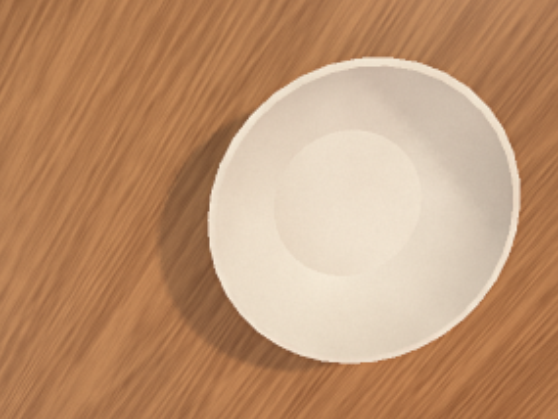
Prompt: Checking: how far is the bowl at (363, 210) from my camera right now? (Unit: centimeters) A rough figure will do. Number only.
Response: 26

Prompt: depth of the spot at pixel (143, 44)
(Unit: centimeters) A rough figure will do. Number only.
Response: 24

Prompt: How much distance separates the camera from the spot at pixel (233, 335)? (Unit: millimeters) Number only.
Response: 276

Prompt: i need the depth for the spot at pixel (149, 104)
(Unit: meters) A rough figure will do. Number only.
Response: 0.24

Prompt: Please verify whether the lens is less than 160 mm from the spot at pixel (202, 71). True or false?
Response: False.

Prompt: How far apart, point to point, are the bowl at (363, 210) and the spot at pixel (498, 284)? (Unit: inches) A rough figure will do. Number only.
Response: 3

